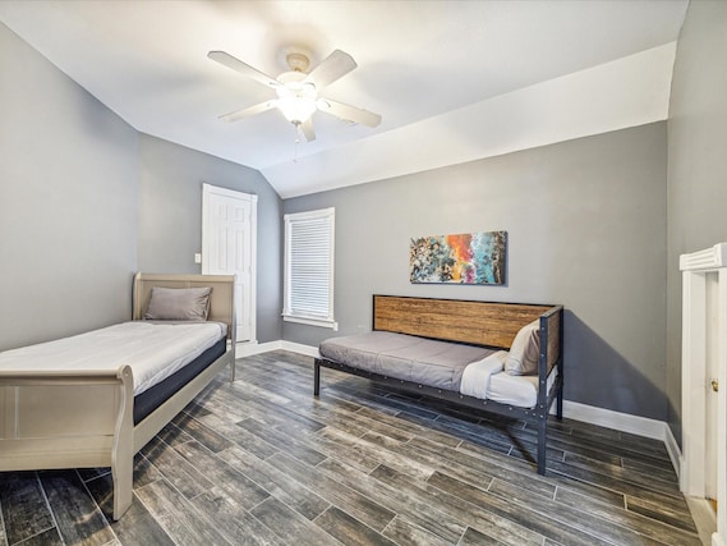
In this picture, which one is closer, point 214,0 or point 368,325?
point 214,0

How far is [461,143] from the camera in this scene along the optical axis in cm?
332

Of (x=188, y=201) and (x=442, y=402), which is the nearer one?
(x=442, y=402)

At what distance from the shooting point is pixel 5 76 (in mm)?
2046

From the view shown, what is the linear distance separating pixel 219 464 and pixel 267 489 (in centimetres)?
43

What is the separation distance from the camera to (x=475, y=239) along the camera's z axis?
134 inches

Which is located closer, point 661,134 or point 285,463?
point 285,463

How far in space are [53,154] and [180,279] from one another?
1.59 meters

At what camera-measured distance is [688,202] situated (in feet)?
6.38

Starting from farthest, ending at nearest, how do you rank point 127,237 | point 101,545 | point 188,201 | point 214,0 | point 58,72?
point 188,201 > point 127,237 > point 58,72 > point 214,0 > point 101,545

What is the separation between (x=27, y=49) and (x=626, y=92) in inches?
167

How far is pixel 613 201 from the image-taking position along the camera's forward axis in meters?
2.73

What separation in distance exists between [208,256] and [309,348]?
6.22ft

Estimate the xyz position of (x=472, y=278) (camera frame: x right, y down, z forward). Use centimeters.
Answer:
(112, 5, 343)

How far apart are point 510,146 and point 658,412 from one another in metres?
2.50

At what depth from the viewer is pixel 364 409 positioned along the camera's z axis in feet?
9.75

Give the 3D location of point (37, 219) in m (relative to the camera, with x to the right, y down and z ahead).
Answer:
(-2.36, -0.39, 2.32)

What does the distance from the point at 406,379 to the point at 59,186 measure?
3163 mm

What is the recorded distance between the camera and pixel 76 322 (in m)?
2.70

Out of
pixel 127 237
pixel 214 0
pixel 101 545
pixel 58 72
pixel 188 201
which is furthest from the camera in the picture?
pixel 188 201

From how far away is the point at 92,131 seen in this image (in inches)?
113

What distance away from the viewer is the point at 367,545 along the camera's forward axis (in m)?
1.47

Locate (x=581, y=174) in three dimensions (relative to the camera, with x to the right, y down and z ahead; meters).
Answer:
(1.88, -0.85, 2.87)
